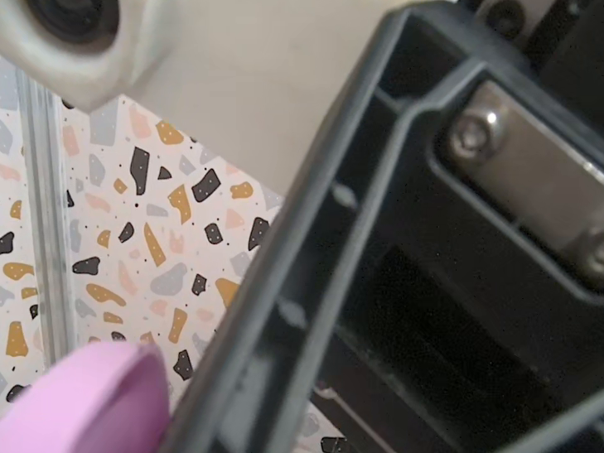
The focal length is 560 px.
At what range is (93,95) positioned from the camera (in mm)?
110

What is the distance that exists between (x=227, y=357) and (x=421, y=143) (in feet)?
0.134

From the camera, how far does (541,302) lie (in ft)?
0.238

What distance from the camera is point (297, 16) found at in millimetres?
107

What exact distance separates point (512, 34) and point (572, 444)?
0.195 feet

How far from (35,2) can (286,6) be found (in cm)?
4.6

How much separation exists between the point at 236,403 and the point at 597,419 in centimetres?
3.7

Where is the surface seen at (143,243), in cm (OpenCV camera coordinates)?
(-22.5, 2.8, 78.2)

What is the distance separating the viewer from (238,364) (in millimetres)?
48

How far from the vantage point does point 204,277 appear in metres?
0.765

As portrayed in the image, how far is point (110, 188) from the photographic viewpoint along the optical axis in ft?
2.575

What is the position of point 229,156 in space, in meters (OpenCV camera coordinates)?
(-0.016, -0.013, 0.125)

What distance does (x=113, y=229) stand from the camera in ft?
2.600

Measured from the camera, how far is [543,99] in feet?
0.262

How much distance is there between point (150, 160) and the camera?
2.502 feet

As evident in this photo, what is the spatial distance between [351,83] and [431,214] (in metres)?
0.019

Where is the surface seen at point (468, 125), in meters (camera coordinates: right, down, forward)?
(0.022, -0.011, 0.077)

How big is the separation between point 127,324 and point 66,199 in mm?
187
